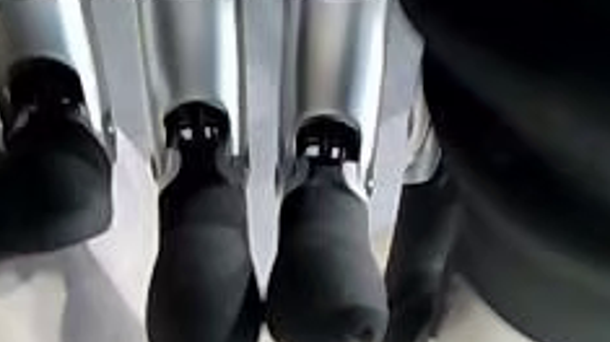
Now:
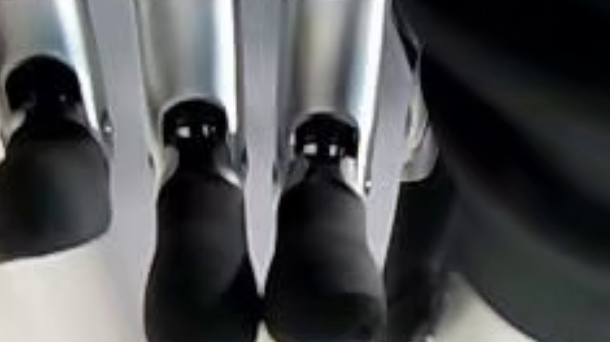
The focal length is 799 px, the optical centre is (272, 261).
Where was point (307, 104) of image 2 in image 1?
on the gripper
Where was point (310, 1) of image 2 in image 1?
on the gripper
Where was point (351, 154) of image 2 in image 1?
on the gripper
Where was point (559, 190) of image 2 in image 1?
on the gripper
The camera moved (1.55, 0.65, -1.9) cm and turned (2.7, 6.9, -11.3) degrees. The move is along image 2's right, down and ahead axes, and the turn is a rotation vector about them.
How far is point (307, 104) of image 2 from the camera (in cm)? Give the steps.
In image 1: it moves with the camera, so can't triangulate
Depth ≈ 13.0 cm
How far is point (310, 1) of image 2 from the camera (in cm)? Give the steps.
In image 1: it moves with the camera, so can't triangulate
Depth ≈ 11.8 cm
